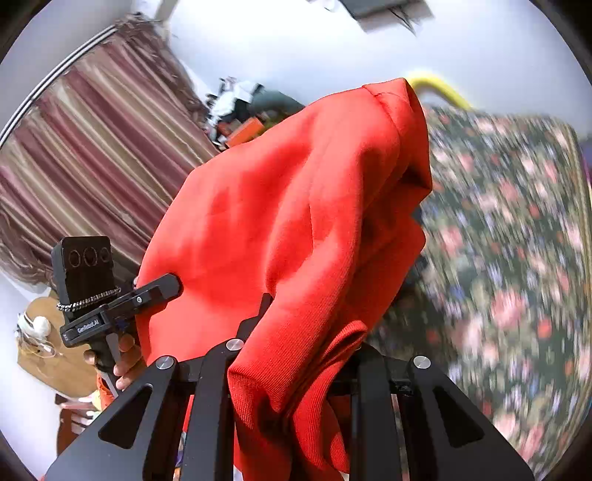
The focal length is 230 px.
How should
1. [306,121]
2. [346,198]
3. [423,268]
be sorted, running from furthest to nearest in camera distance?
[423,268] → [306,121] → [346,198]

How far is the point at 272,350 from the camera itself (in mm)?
66

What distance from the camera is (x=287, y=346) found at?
0.219 feet

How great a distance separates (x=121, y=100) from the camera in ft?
3.582

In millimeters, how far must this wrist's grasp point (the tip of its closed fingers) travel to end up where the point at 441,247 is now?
320

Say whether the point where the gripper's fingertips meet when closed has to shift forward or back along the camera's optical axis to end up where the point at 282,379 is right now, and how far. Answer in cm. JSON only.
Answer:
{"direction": "back", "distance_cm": 6.7}

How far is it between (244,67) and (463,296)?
1.877m

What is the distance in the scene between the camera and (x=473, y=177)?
1.174 feet

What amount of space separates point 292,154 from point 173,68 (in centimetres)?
214.3

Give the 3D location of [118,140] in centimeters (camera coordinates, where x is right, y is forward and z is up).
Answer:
(-120.4, 115.6, 75.2)

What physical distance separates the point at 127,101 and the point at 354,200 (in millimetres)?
1950

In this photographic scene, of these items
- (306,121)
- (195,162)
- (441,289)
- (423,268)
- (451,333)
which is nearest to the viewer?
(306,121)

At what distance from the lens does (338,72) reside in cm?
108.7

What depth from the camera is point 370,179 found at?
86 millimetres

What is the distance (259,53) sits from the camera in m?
1.155

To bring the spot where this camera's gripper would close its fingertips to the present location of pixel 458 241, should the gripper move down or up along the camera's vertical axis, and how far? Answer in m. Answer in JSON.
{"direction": "up", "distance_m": 0.044}

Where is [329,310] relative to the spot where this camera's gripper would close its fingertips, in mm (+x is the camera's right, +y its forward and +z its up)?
(12, -58, 16)

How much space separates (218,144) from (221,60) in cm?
74.0

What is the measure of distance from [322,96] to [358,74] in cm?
32.9

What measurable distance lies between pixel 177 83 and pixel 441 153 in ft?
6.521

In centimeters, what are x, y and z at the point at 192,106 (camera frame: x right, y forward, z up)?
(-81.3, 153.4, 118.2)

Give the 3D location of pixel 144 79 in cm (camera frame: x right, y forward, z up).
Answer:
(-114.7, 116.9, 132.8)

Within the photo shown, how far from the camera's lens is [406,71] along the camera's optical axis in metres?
0.856

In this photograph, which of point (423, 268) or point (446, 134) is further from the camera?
point (446, 134)

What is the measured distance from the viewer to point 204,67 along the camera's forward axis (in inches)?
55.68

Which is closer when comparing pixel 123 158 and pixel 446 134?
pixel 446 134

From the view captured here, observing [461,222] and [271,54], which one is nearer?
[461,222]
